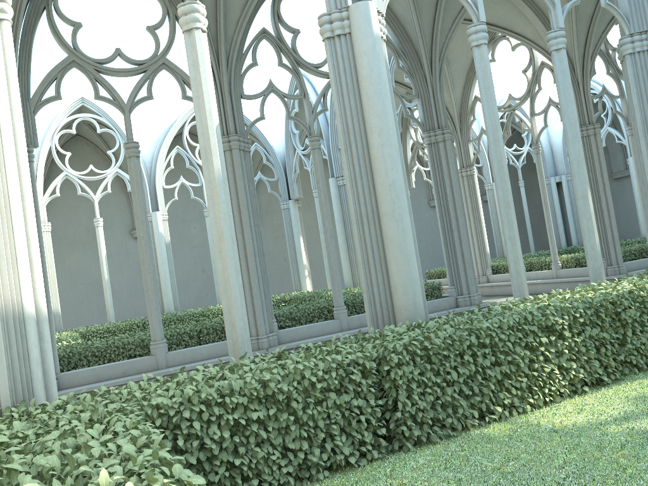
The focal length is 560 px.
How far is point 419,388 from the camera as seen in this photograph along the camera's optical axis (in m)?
4.38

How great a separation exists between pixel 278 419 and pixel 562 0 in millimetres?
12862

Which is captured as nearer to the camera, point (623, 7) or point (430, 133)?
point (623, 7)

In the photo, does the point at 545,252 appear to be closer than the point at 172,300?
No

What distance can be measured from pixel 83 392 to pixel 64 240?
13499 millimetres

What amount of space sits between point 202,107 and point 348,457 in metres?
3.15

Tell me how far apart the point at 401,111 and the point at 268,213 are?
11.6m

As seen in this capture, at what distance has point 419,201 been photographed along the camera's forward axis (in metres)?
27.0

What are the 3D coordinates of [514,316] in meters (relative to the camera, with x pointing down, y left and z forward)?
(0.64, -1.66, 4.89)

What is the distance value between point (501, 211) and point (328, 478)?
3727 mm

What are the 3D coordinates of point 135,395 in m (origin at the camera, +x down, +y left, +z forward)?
(0.95, 1.18, 3.52)

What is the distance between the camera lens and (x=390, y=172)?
17.7 feet

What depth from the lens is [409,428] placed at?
430 centimetres

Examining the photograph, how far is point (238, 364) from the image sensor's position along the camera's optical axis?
446 centimetres

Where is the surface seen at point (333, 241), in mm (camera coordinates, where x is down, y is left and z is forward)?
(-30, -185, 10568)

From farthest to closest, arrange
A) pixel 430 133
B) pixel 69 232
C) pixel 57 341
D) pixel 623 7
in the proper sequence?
1. pixel 69 232
2. pixel 430 133
3. pixel 57 341
4. pixel 623 7

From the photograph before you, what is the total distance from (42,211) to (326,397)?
48.1 feet

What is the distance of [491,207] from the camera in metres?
23.4

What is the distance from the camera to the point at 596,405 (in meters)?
4.68

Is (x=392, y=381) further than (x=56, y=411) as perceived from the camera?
Yes

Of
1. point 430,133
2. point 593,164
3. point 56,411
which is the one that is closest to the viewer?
point 56,411

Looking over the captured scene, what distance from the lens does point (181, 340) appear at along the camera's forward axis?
954 centimetres

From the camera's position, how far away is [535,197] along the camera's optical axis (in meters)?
30.2
